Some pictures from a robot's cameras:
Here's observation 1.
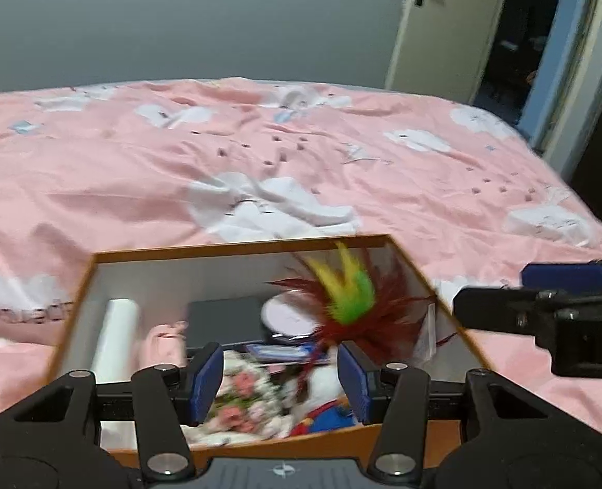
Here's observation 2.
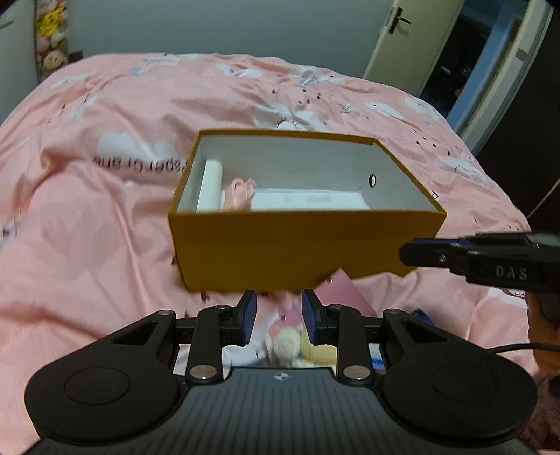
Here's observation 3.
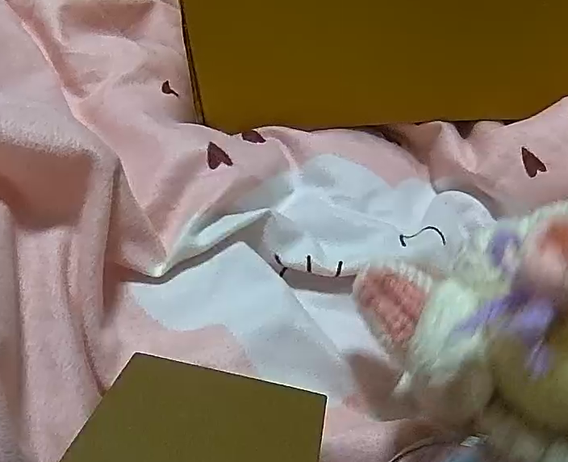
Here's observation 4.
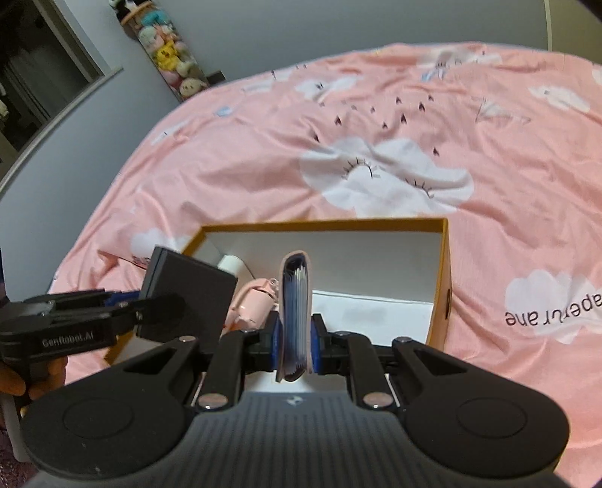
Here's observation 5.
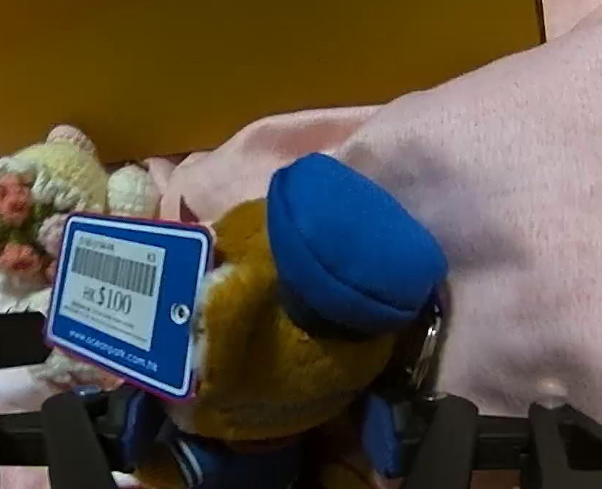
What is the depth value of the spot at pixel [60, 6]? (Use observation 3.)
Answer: 310 mm
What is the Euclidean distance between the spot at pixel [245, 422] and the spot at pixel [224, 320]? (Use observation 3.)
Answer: 79 mm
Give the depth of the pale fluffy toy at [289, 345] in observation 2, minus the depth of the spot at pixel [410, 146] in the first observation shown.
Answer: -584 mm
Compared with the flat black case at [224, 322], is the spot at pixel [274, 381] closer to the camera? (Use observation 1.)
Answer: Yes
